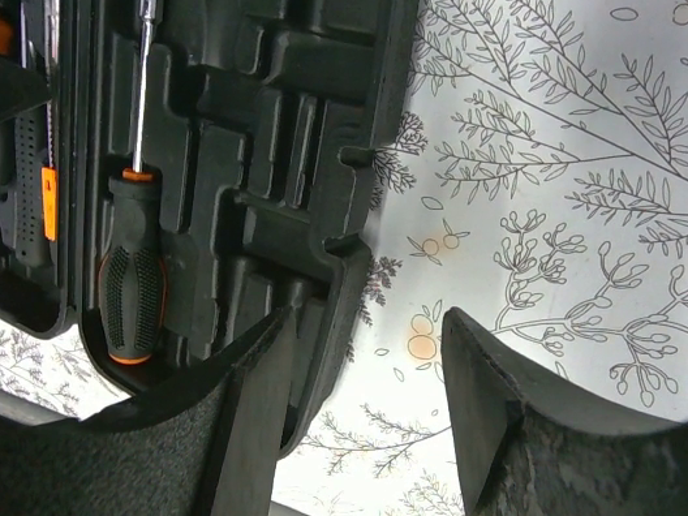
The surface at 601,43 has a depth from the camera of 0.161 meters.
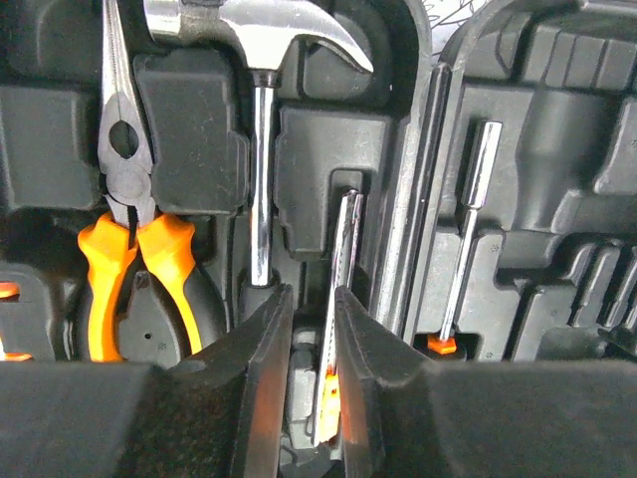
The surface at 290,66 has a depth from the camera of 0.138 meters.
